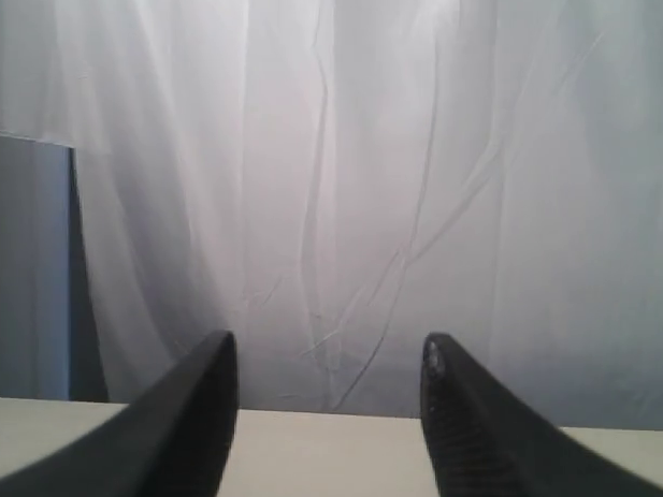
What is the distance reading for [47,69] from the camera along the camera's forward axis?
779 millimetres

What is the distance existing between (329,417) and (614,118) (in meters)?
0.586

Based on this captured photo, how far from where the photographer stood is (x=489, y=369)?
847 mm

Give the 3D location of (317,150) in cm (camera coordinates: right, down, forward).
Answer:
(-2.1, -14.8, 79.2)

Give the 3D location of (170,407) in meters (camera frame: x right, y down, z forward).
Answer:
(-0.025, 0.024, 0.083)

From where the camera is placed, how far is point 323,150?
2.597 ft

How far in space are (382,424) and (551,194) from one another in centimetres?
42.0

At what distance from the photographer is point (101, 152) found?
32.00 inches

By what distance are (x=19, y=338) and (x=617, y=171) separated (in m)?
0.970

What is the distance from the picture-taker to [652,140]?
780mm

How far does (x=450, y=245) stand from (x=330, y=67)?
0.324m

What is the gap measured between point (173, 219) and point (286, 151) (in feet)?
0.679

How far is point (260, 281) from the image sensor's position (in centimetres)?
83.0

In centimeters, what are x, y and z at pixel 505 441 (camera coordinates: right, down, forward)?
(2.4, 2.7, 7.6)

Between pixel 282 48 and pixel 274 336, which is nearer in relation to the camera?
pixel 282 48

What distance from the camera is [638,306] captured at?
32.51 inches

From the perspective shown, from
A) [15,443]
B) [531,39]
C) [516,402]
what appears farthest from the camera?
[531,39]

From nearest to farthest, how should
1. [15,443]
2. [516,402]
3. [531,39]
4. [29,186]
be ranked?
[516,402] → [15,443] → [531,39] → [29,186]

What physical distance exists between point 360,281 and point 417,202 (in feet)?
0.496

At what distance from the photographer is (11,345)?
0.864 meters

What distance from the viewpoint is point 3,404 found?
63.5 centimetres

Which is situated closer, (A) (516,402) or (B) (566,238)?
(A) (516,402)

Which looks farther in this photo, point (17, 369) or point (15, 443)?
point (17, 369)
